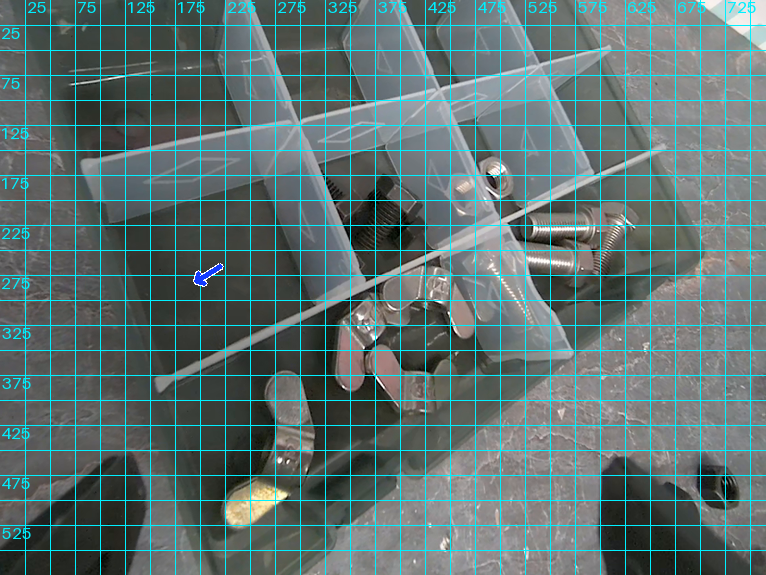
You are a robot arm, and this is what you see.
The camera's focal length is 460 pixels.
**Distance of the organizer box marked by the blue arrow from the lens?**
19.6 cm

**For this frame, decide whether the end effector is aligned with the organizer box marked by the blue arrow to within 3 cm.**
nope

